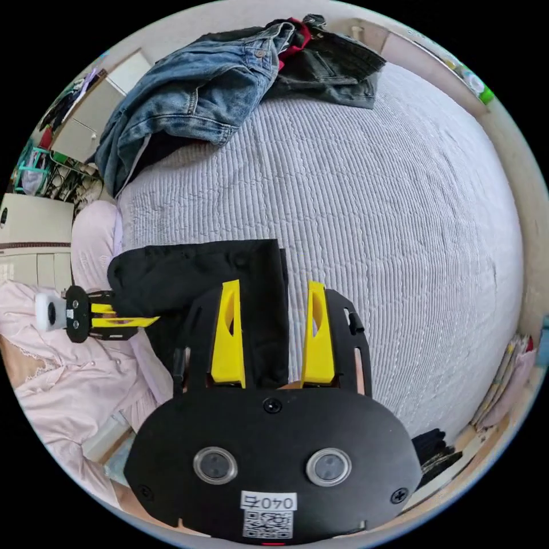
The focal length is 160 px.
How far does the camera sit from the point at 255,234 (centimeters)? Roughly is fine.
24 cm.

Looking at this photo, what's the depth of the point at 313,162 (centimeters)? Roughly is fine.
23 cm.

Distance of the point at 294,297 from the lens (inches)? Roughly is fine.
10 in.

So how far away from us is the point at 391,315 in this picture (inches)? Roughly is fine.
10 in.

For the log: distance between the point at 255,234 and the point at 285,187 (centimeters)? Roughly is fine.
9 cm.

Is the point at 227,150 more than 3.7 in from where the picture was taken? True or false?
True.

